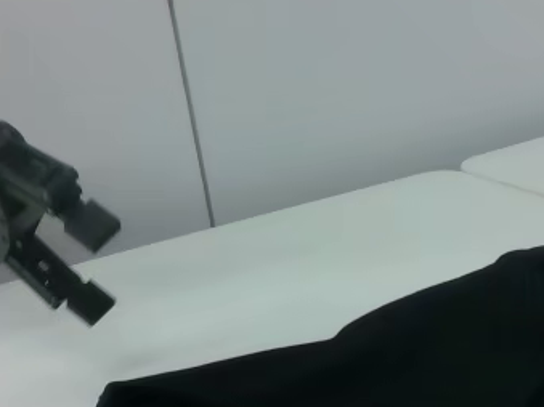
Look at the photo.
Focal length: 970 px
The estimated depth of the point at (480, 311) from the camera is 21in.
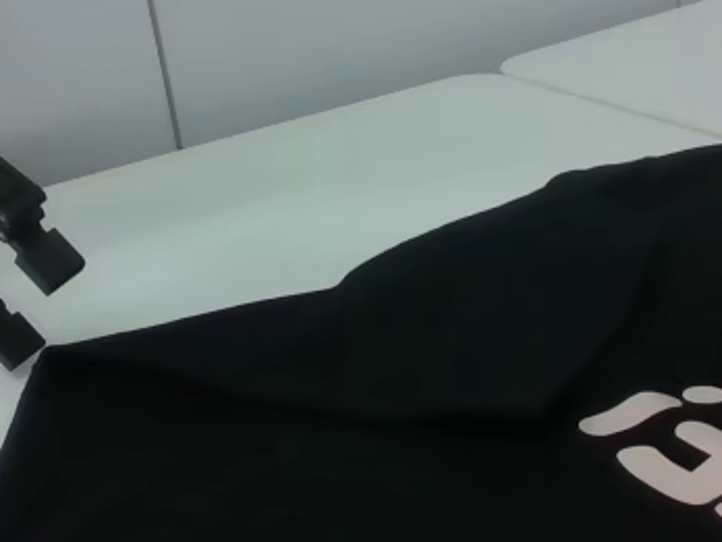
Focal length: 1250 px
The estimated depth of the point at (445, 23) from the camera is 35in.
